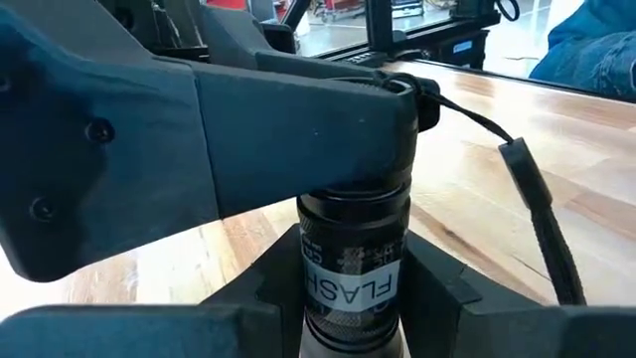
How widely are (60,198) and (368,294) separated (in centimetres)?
7.0

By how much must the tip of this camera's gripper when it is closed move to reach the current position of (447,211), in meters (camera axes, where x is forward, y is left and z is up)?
(0.099, -0.073, 0.000)

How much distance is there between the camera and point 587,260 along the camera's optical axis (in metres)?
0.159

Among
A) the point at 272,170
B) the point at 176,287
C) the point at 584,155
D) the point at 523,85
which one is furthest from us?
the point at 523,85

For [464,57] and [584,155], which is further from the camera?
[464,57]

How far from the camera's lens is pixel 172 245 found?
0.230 m

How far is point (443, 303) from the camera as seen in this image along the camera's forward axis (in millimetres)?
69

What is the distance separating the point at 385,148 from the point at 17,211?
0.077 meters

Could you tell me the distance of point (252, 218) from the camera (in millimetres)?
240

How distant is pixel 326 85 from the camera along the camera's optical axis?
59 millimetres

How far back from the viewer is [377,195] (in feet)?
0.222

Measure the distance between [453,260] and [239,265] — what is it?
5.96 inches

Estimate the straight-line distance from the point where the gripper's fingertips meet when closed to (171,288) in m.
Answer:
0.138

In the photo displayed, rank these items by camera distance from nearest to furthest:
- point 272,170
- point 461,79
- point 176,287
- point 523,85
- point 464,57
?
point 272,170 < point 176,287 < point 523,85 < point 461,79 < point 464,57

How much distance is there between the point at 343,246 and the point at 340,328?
0.023 meters

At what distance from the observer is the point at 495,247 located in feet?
0.577

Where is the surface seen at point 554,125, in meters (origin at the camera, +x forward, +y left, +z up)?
(0.274, -0.201, 0.048)

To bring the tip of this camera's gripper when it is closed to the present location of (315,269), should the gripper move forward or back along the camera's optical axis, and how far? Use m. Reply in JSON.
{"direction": "back", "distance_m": 0.032}

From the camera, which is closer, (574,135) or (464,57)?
(574,135)

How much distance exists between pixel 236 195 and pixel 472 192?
198 mm

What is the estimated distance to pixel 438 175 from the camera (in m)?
0.245

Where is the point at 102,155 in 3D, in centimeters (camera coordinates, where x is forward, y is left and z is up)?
(6.2, 4.2, 0.5)

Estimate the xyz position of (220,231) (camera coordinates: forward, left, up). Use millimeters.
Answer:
(233, 72, -36)

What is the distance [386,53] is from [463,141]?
32.2cm

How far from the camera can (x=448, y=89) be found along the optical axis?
39.3 cm

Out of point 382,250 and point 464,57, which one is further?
point 464,57

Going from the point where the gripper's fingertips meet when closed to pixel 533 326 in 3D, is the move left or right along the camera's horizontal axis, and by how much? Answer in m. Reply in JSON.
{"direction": "right", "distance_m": 0.019}
